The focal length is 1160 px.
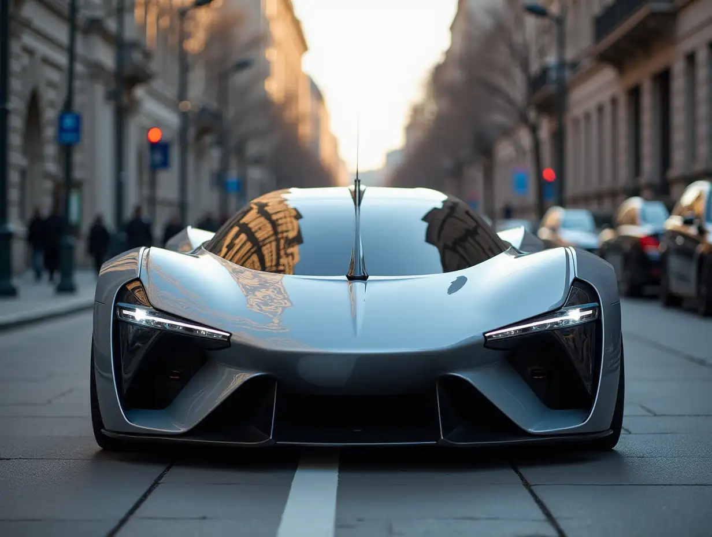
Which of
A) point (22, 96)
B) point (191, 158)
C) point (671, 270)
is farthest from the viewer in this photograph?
point (191, 158)

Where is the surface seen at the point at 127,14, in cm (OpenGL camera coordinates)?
(-770, 856, -3916)

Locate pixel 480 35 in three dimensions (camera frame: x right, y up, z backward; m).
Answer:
(5.71, 10.70, -53.28)

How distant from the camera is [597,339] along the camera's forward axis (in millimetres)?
4965

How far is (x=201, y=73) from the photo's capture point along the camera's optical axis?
201 ft

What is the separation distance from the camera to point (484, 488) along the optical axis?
4.52 metres

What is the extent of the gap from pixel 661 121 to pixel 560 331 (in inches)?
1271

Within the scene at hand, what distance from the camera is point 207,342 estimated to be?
4773 mm

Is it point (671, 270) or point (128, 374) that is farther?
point (671, 270)

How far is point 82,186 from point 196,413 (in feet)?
102

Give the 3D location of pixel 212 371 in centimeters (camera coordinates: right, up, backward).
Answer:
(-59, -42, -476)

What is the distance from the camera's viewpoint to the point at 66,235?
21469 mm

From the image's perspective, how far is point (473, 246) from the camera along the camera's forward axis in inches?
227

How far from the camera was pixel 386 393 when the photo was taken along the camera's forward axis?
4594 mm

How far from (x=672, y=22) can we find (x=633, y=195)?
21.0 feet

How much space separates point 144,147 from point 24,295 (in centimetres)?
2428

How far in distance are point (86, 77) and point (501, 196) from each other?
141 ft

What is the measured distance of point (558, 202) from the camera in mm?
36094

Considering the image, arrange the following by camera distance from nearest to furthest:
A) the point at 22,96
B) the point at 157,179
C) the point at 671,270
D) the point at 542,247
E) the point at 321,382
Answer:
the point at 321,382
the point at 542,247
the point at 671,270
the point at 22,96
the point at 157,179

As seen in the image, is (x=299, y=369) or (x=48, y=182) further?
(x=48, y=182)

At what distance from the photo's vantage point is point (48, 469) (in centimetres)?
498

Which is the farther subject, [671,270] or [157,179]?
[157,179]

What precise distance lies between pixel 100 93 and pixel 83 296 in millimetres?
17119
